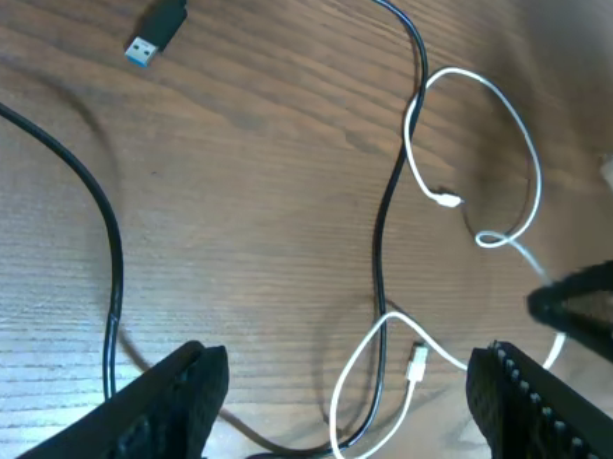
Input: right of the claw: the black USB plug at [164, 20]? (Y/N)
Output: N
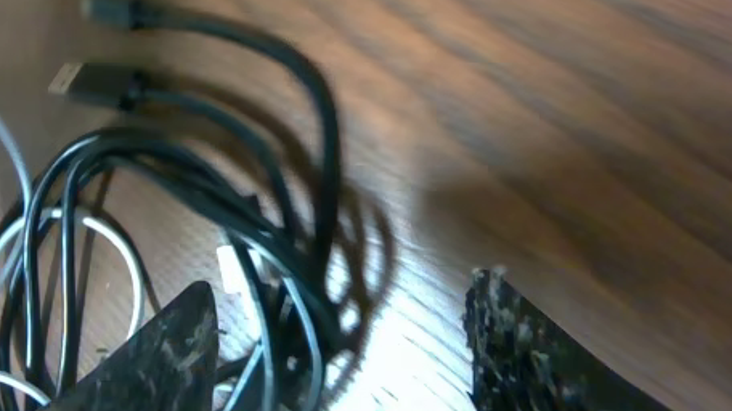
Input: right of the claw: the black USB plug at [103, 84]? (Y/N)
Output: N
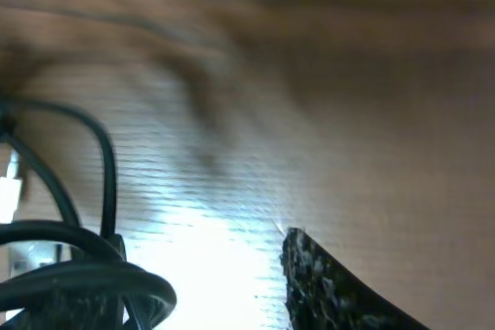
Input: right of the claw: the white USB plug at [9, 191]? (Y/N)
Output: N
